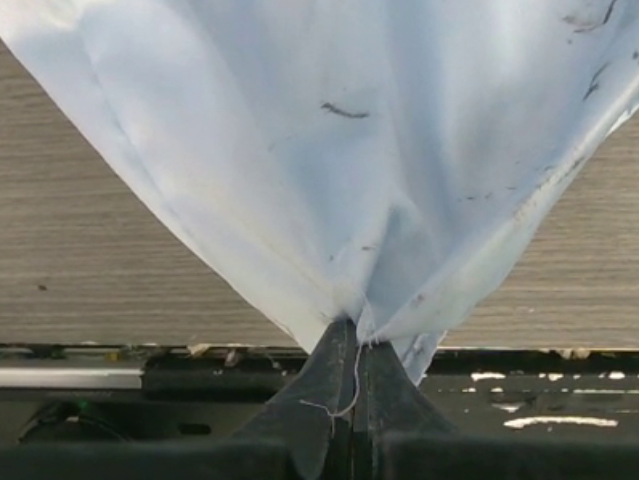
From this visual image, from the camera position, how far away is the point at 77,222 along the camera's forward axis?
0.908 ft

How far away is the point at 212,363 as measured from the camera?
0.967 feet

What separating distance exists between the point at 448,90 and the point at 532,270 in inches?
3.21

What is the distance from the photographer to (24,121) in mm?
264

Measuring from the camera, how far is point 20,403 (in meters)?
0.306

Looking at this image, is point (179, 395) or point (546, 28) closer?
point (546, 28)

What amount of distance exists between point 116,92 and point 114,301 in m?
0.092

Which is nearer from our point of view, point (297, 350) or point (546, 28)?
point (546, 28)

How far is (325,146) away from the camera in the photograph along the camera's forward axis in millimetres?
242

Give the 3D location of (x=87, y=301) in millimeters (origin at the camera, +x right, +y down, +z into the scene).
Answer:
(-104, 28, 289)

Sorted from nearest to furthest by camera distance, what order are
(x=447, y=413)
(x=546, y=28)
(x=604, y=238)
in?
(x=546, y=28), (x=604, y=238), (x=447, y=413)

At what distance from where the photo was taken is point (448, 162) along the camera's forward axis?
0.238m

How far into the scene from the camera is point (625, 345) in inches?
10.17

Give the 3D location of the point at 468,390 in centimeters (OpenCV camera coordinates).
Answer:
(6.7, 6.8, 27.7)

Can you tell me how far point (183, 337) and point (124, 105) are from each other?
104 mm

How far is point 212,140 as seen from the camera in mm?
251

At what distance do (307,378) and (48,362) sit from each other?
23.9 cm

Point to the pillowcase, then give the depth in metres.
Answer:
(362, 121), 0.239 metres
